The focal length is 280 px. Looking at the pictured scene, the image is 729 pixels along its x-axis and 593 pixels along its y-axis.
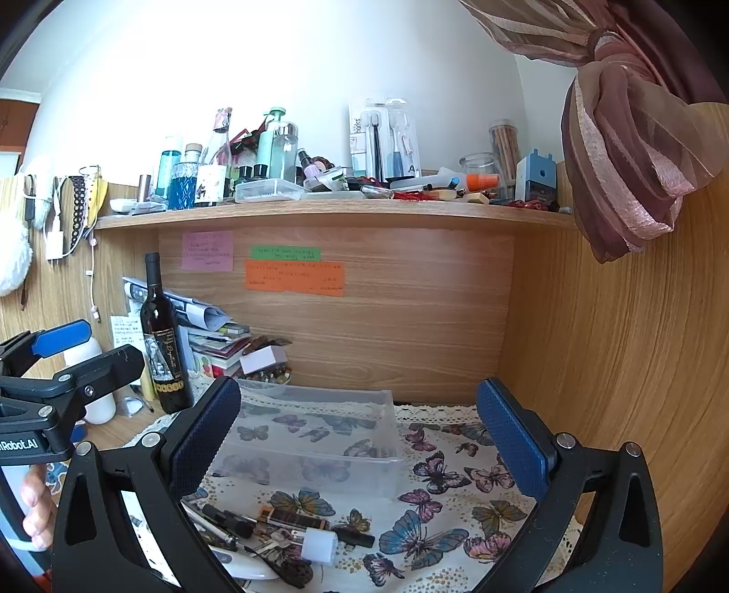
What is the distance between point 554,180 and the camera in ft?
0.946

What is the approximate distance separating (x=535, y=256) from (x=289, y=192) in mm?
369

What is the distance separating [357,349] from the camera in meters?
0.540

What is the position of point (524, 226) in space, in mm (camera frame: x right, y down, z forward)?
(214, -96, 304)

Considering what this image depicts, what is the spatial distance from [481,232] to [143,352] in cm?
69.3

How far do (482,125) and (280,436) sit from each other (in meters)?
0.677

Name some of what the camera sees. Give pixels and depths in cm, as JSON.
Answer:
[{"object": "butterfly cloth", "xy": [438, 525], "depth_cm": 23.6}]

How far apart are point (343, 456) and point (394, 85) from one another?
64.3 centimetres

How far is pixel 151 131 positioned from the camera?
51.8 centimetres

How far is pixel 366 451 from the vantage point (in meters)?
0.378

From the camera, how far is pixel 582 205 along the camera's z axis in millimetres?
151

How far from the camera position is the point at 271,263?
52.9cm

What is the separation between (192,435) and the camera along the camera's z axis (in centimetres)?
6.6

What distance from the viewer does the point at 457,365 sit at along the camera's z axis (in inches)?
20.41

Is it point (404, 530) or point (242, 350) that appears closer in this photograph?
point (404, 530)

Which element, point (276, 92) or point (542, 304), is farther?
point (276, 92)

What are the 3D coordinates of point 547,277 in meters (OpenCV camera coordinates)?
(0.273, -0.036, 0.335)

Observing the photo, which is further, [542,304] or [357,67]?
[357,67]
